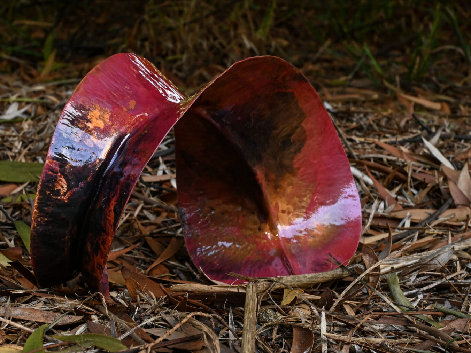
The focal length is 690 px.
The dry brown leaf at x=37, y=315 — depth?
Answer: 385 millimeters
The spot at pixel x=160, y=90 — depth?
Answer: 408 millimeters
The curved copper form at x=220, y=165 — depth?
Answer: 480 millimeters
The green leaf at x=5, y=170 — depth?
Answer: 547 millimeters
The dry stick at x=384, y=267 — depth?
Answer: 434 millimeters
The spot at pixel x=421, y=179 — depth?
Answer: 569 millimeters
